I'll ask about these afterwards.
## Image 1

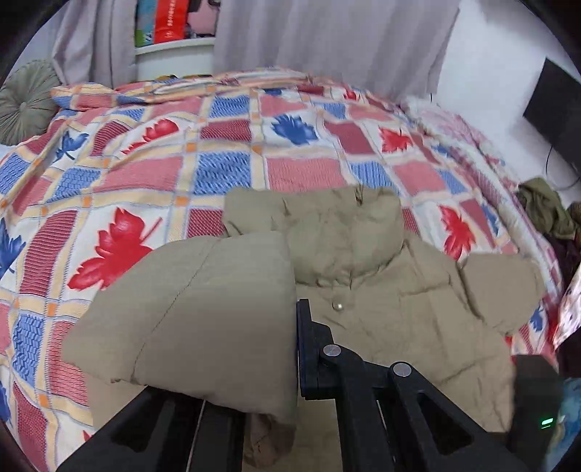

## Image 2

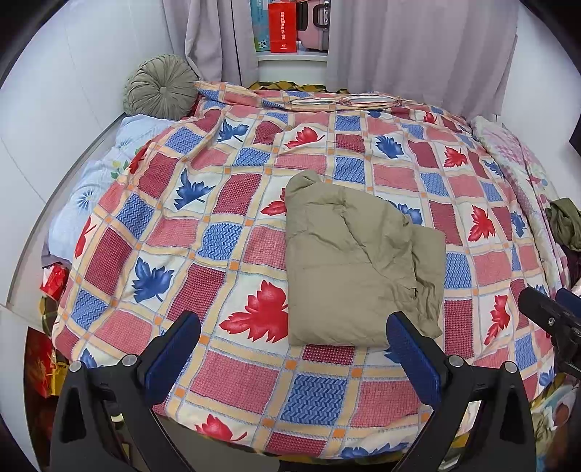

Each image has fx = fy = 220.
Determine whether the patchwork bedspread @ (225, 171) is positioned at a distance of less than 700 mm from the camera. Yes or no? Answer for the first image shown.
yes
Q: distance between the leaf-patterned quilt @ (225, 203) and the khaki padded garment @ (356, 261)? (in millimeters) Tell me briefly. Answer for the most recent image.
roughly 370 mm
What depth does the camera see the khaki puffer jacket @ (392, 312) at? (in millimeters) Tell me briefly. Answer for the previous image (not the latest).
That's 241 mm.
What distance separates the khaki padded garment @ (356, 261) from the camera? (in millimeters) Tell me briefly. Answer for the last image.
Approximately 364 mm.
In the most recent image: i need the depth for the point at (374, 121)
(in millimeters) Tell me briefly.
732 mm.
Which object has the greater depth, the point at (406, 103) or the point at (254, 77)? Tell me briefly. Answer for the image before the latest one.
The more distant is the point at (406, 103).
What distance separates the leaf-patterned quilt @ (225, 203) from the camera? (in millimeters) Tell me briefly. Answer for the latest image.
Approximately 560 mm.
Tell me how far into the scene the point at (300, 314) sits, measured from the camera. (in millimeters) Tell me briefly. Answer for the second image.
The camera is 346 mm from the point at (300, 314).
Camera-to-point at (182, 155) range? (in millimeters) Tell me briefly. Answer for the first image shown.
I'd estimate 330 mm.
